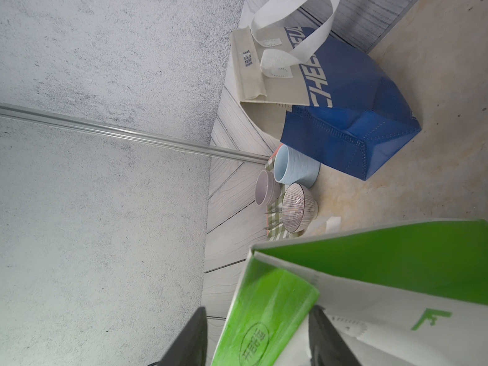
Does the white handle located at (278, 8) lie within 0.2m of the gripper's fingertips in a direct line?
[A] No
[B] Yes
[A]
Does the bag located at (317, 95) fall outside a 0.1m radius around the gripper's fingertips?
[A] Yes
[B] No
[A]
